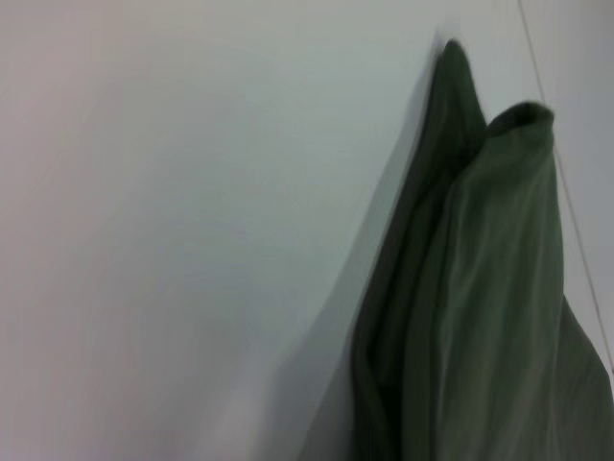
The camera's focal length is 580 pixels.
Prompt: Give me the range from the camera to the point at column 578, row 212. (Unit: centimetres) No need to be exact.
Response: Around 48 cm

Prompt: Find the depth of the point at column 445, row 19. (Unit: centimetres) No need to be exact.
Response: Around 28 cm

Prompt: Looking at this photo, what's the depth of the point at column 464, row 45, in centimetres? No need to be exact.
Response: Around 29 cm

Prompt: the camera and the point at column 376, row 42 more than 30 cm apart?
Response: No

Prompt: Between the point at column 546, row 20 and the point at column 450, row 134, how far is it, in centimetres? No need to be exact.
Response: Around 20 cm

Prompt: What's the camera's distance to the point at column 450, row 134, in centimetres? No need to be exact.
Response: Around 28 cm

